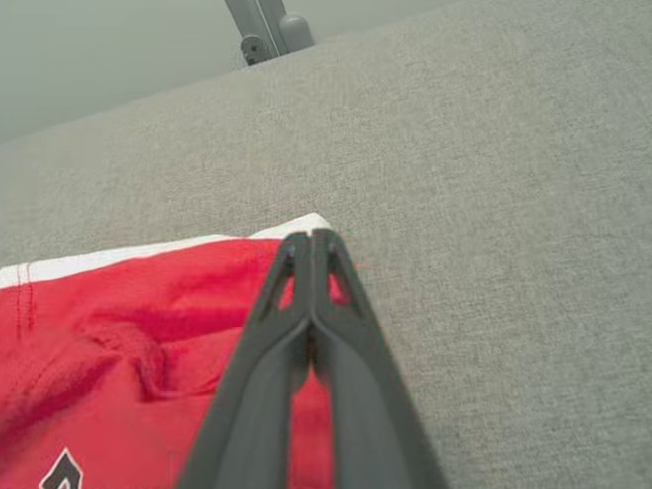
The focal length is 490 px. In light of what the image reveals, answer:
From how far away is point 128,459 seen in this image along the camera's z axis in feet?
0.497

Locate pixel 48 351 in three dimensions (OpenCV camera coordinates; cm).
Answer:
(-10.7, 4.1, 18.2)

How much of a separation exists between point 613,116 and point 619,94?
0.019m

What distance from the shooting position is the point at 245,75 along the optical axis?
396 mm

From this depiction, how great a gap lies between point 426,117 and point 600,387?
17.3 cm

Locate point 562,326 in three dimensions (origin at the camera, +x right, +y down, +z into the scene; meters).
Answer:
(0.097, 0.034, 0.212)

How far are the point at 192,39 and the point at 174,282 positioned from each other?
0.579 meters

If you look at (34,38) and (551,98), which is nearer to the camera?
(551,98)

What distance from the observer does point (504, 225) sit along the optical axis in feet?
0.801

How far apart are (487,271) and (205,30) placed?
591 mm

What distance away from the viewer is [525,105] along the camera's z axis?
28.6 cm

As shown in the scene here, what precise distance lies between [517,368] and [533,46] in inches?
8.59

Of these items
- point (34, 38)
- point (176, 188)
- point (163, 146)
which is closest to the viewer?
point (176, 188)

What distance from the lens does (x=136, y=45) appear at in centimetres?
67.0

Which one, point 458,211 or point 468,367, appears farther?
point 458,211

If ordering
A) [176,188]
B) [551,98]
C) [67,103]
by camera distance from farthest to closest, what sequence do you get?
[67,103] → [176,188] → [551,98]

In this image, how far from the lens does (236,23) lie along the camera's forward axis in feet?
2.181

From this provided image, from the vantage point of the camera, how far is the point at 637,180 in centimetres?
24.2

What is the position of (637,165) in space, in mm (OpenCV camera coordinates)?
(153, -39, 246)

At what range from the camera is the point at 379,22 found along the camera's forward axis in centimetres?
69.0

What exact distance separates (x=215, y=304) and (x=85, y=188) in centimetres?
20.9

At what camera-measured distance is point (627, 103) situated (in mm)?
270

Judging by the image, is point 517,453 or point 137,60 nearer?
point 517,453
